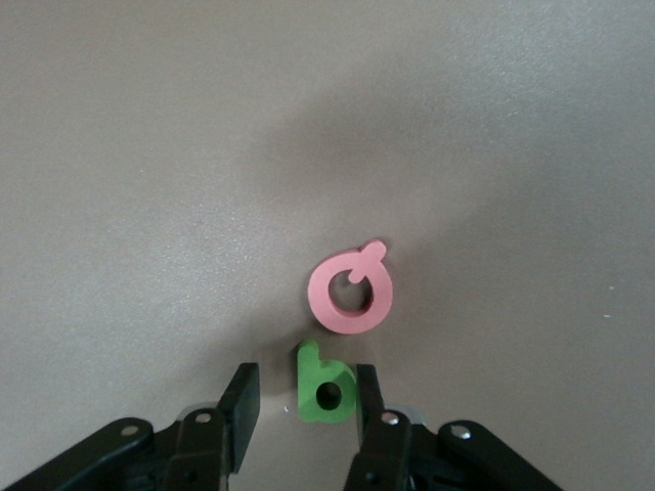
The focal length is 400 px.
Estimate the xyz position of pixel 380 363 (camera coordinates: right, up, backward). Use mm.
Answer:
(21, -47, -165)

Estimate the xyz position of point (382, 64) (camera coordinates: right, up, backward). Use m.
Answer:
(0.020, 0.070, -0.150)

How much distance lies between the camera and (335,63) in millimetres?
151

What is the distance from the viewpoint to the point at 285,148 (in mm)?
155

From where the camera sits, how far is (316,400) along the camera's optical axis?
161mm

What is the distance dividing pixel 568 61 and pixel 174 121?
15.3 centimetres

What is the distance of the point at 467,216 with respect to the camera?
0.157 meters

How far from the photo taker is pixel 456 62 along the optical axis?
0.150 m

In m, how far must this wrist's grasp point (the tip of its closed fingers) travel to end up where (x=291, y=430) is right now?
0.017

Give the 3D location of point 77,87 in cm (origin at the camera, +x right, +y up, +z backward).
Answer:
(-9.9, 6.3, -15.3)

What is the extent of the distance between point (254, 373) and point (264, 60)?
120 millimetres

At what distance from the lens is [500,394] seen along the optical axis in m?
0.166

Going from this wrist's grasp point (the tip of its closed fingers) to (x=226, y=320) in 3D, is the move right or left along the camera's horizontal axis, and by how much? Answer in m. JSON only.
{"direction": "left", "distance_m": 0.033}

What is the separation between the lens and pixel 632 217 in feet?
0.511

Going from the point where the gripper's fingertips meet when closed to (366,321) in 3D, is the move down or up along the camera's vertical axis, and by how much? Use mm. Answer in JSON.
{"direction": "up", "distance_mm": 34}

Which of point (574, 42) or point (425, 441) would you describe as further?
point (574, 42)

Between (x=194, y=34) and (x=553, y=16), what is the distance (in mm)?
135

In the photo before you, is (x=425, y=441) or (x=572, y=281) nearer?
(x=425, y=441)

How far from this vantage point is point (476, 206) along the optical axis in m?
0.156

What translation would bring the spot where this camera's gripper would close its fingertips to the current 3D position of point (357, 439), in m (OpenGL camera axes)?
(0.022, -0.019, -0.005)

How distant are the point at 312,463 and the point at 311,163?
0.420 ft

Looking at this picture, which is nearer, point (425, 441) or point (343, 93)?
point (425, 441)

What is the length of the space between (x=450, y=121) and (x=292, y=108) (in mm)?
61

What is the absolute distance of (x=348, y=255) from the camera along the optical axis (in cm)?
15.2

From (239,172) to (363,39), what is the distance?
0.069 m
